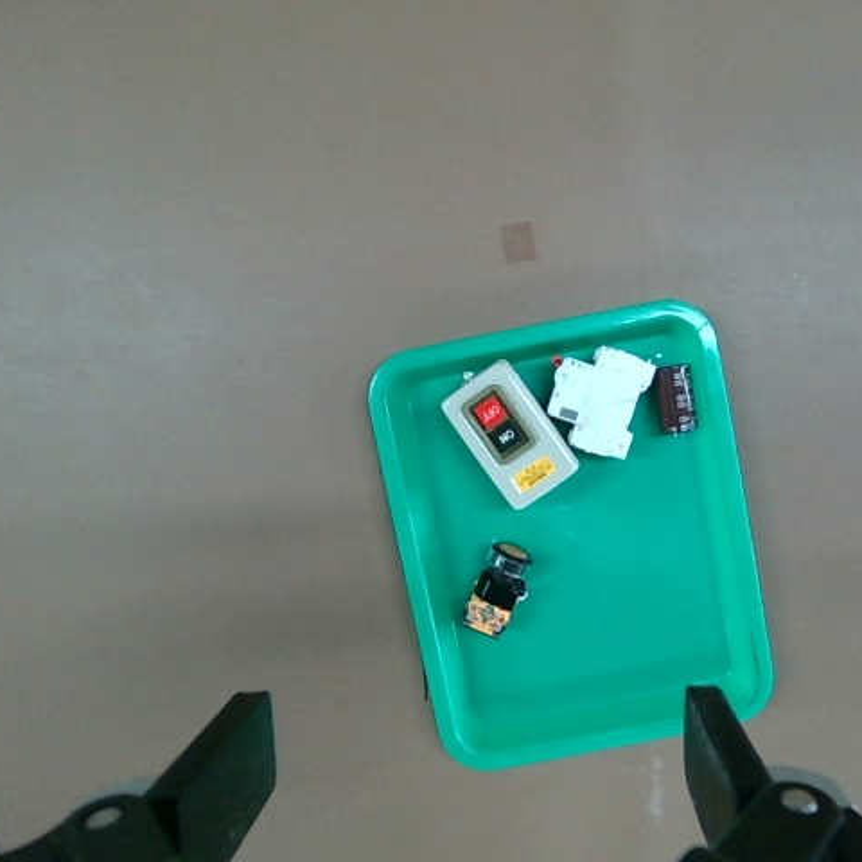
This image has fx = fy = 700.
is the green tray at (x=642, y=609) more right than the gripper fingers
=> Yes.
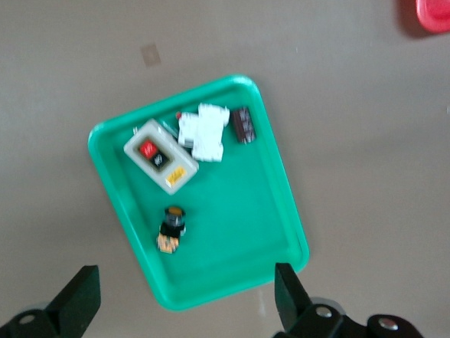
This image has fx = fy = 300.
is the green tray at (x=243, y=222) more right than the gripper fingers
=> Yes.
